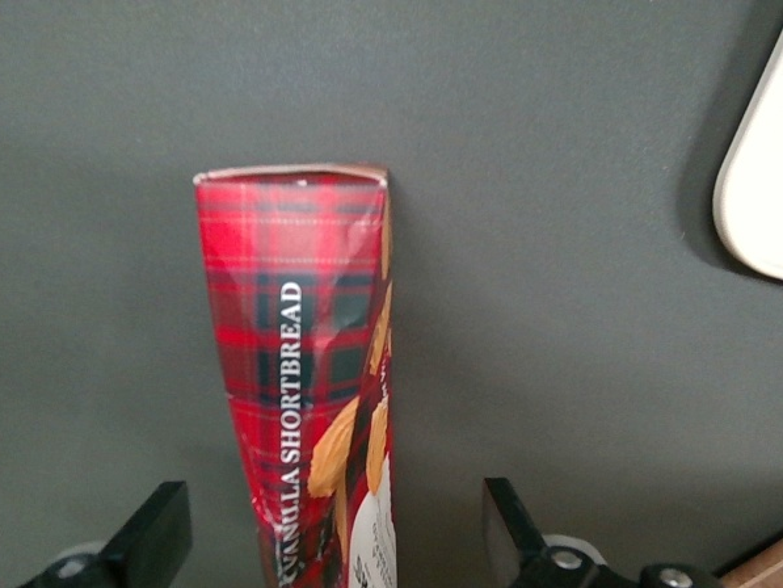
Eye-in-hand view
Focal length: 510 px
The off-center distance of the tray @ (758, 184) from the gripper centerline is 17 cm to the right.
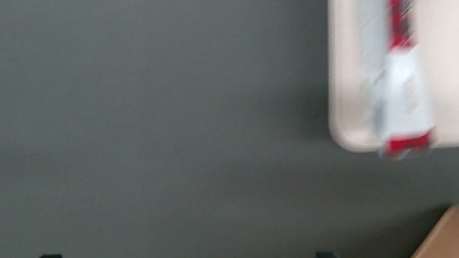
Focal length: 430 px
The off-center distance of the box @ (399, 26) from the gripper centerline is 16 cm to the right.
